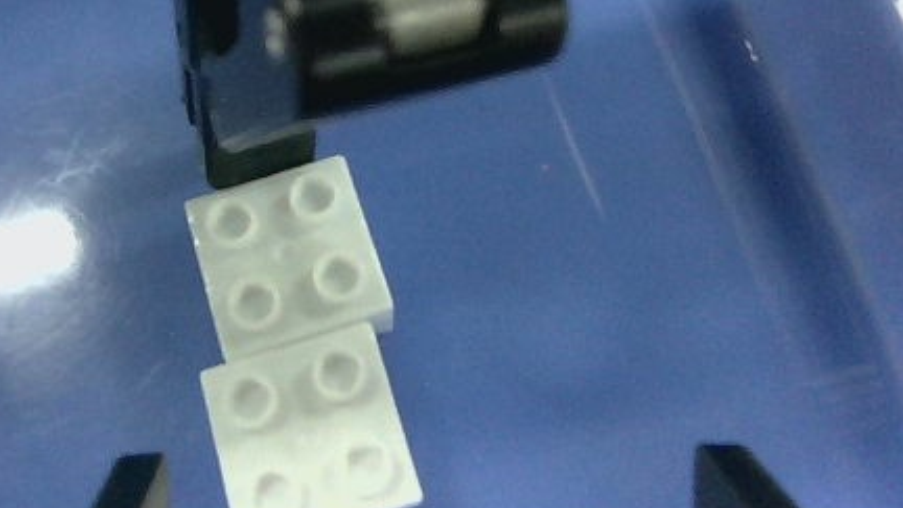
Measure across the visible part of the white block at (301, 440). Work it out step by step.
Actual span ≈ 3.1 cm
Endpoints: (220, 465), (396, 412)
Apparent span = sqrt((396 - 220)^2 + (465 - 412)^2) = 184 px
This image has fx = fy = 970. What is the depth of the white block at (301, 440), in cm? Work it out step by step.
Distance = focal length * actual span / apparent span = 970 * 3.1 / 184 = 16.3 cm
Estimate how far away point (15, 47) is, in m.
0.221
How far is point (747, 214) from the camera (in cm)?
20.1
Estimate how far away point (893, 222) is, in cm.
18.6
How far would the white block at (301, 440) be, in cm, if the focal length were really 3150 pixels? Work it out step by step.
Distance = focal length * actual span / apparent span = 3150 * 3.1 / 184 = 53.1 cm
